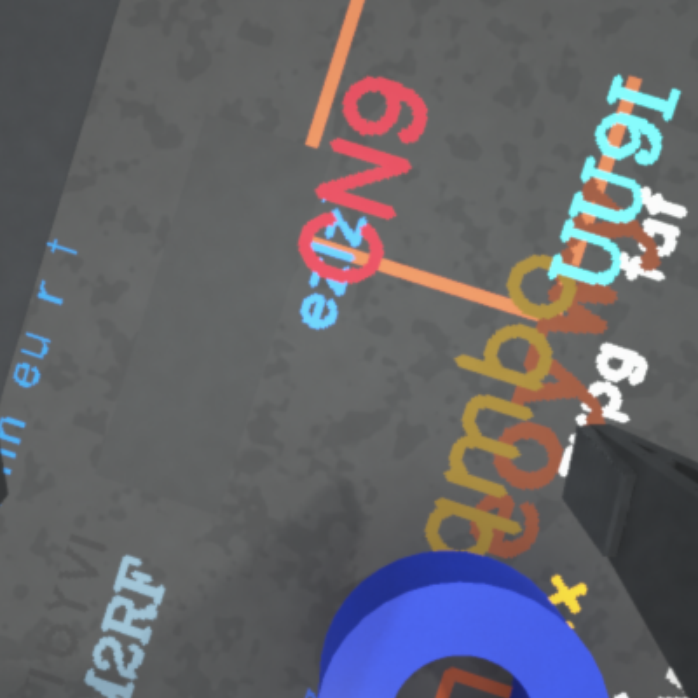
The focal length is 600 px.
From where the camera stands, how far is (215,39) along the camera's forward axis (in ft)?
0.477

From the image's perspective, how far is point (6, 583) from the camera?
149 millimetres

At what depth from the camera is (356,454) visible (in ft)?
0.487

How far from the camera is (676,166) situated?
0.482 feet

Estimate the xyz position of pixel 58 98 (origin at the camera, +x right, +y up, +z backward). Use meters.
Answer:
(-0.073, 0.063, -0.147)

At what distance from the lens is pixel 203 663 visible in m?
0.150

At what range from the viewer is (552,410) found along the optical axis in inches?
5.84

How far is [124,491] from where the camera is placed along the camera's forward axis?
14.8 centimetres

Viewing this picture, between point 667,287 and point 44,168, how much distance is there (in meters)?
0.156

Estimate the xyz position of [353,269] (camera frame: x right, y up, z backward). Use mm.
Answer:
(1, 19, -147)

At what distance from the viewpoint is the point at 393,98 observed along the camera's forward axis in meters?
0.146

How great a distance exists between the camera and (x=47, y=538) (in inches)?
5.85

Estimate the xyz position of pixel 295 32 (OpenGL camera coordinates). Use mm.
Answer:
(-13, 77, -145)

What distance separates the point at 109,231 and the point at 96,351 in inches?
1.19
